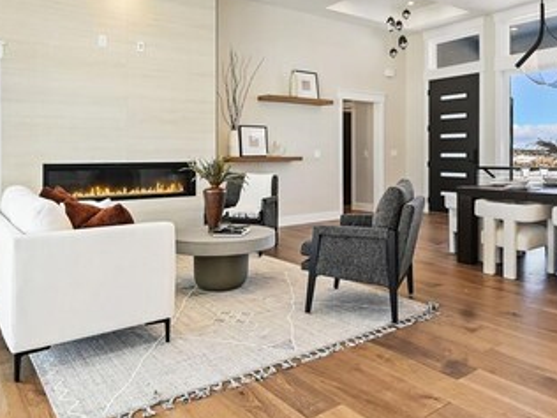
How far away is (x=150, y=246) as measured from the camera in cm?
286

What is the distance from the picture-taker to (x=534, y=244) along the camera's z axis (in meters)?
4.18

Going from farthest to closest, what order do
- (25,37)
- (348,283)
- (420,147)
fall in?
1. (420,147)
2. (25,37)
3. (348,283)

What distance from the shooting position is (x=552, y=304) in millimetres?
3447

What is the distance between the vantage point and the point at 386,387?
92.9 inches

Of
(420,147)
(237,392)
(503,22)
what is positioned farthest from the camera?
(420,147)

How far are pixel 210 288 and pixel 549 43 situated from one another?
5795 millimetres

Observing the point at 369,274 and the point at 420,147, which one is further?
the point at 420,147

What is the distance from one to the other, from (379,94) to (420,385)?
6.82 metres

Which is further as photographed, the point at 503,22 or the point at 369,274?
the point at 503,22

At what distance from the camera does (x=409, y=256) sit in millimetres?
3527

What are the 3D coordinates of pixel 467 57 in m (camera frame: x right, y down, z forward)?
(3.16, -2.52, 7.67)

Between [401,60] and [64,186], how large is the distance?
6069 mm

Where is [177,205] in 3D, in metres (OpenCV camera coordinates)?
(-1.18, -0.06, 6.15)

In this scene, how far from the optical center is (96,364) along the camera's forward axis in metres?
2.76

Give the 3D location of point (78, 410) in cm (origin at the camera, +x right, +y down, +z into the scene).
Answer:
(-83, 85, 230)

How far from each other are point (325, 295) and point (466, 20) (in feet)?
18.9

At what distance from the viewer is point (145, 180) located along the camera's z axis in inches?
232

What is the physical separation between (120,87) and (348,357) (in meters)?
4.17

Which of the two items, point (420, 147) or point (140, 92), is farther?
point (420, 147)

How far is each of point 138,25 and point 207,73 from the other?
93 cm

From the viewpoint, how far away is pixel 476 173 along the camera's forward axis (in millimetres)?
7495

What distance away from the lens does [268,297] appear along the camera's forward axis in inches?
151
